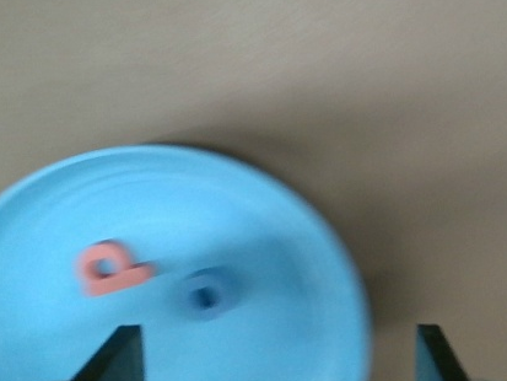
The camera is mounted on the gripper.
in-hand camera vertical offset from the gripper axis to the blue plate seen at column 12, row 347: 36 mm down
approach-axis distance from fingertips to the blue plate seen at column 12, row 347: 61 mm
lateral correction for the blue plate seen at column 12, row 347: Left
